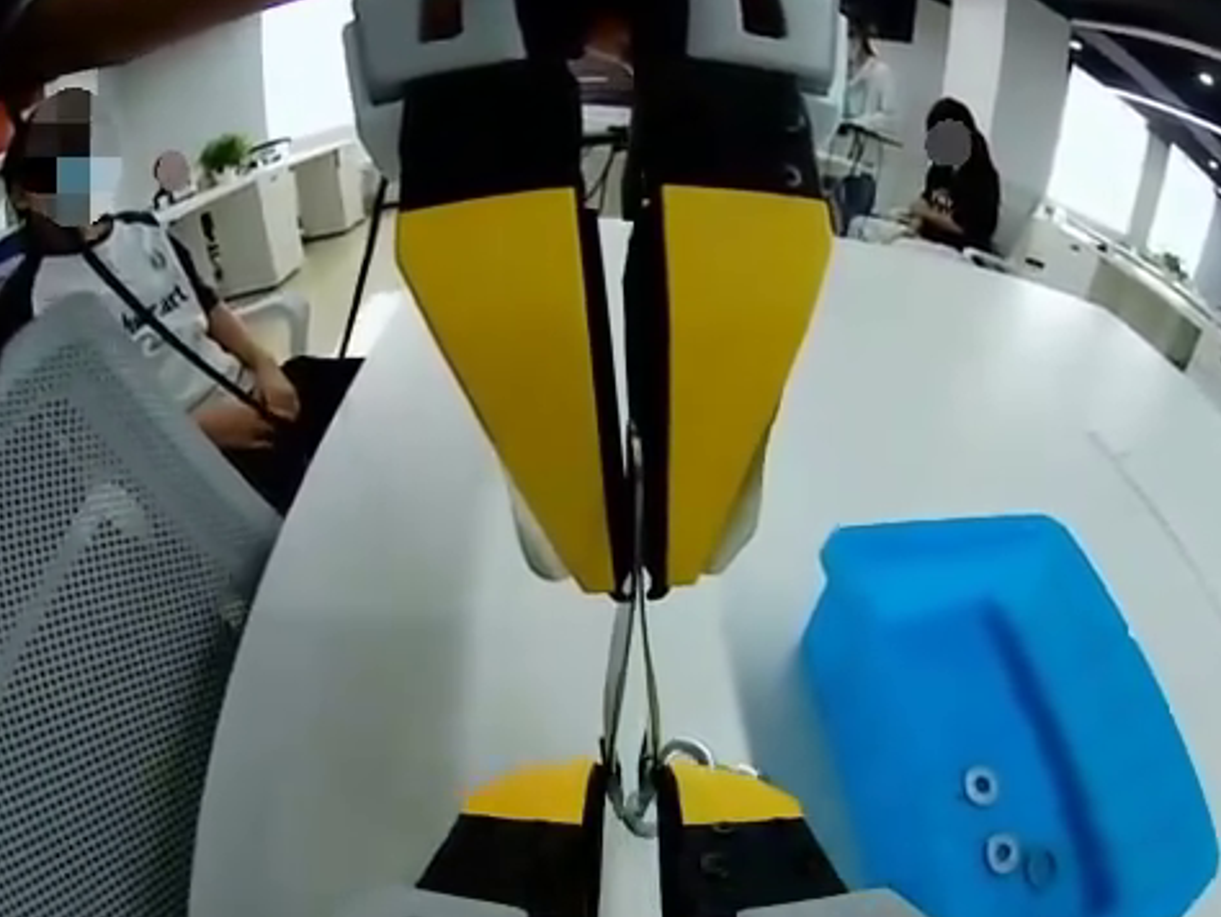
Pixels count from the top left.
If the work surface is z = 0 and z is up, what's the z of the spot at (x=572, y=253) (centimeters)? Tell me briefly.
It's 15.2 cm up.
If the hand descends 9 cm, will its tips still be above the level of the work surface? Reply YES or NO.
NO
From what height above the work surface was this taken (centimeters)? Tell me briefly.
The camera is at 17.0 cm.
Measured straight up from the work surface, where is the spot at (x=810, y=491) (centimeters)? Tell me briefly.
Its height is 0.0 cm.
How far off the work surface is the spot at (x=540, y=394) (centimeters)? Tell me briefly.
Its height is 13.9 cm.
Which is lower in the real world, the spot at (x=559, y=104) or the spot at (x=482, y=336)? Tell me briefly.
The spot at (x=482, y=336) is lower.
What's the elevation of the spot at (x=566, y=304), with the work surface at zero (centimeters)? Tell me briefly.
It's 14.7 cm up.
